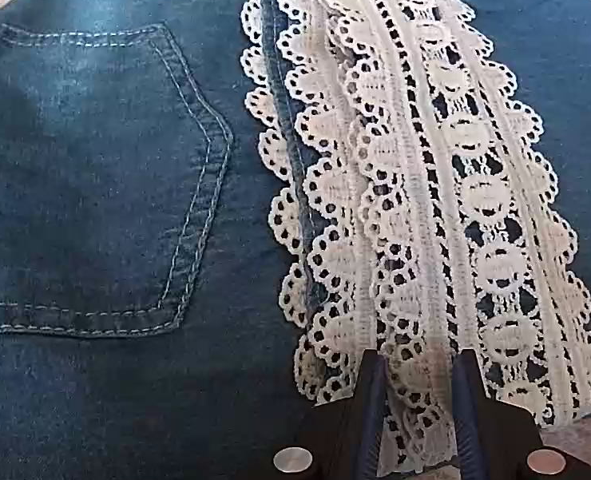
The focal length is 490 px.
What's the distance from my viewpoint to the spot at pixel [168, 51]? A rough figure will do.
Looking through the camera, the spot at pixel [168, 51] is about 14 centimetres away.

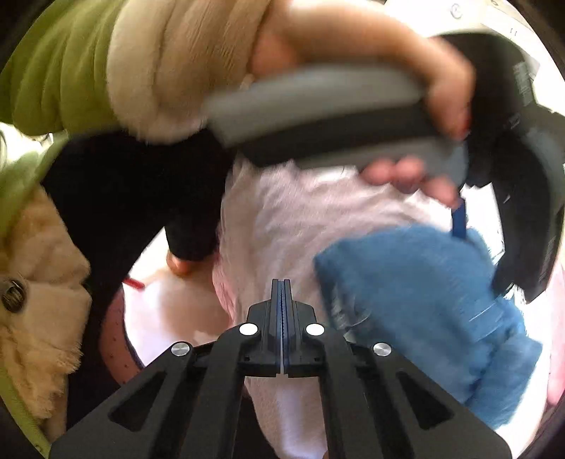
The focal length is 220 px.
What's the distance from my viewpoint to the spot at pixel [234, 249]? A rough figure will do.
Looking through the camera, the spot at pixel [234, 249] is about 21 centimetres away.

